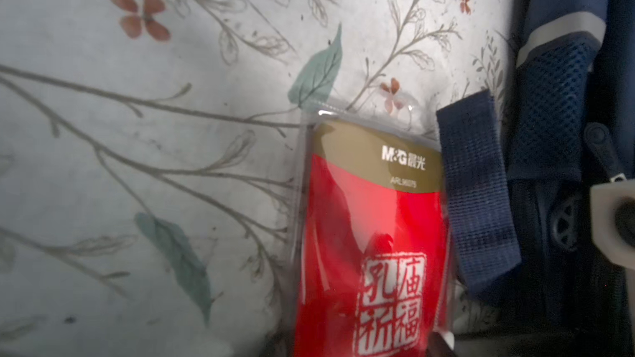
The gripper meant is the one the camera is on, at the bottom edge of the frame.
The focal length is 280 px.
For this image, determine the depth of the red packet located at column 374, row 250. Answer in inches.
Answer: 4.0 inches.
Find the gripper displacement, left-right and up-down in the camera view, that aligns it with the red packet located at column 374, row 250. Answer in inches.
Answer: Right 0.3 inches, up 0.9 inches.
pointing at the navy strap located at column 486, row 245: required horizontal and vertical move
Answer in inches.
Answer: Right 2.2 inches, up 0.6 inches.
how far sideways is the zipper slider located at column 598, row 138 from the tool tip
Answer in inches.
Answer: Right 5.3 inches.
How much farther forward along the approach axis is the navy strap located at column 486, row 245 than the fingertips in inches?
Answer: 1.3 inches.
